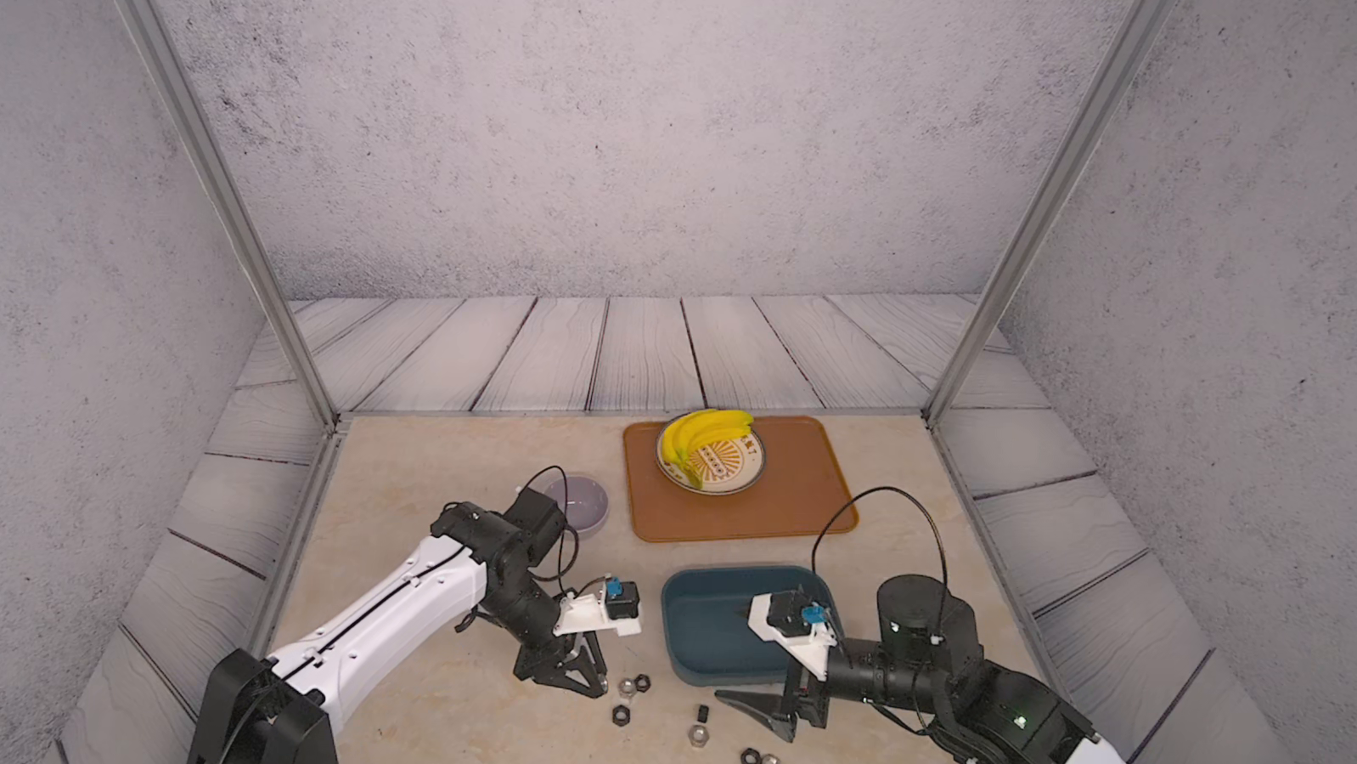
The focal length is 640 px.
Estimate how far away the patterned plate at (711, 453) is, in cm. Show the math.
Opposite edges: (654, 453), (768, 453)
Physical size ≈ 20.5 cm
Size in pixels = 768 − 654 = 114 px
Depth = focal length × physical size ÷ size in pixels = 640 × 20.5 ÷ 114 = 115.1 cm
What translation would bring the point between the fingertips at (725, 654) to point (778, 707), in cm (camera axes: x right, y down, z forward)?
2.9, 1.9, -9.1
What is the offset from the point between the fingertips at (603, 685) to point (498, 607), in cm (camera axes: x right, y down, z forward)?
-10.8, -10.4, -7.0
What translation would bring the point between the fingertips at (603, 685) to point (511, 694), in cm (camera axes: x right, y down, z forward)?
-12.5, 7.1, 16.7
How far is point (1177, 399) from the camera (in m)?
0.75
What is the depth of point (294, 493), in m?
1.16
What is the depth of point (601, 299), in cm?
107.7
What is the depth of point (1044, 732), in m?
0.48
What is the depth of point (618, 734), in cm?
85.2
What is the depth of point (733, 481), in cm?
111.4
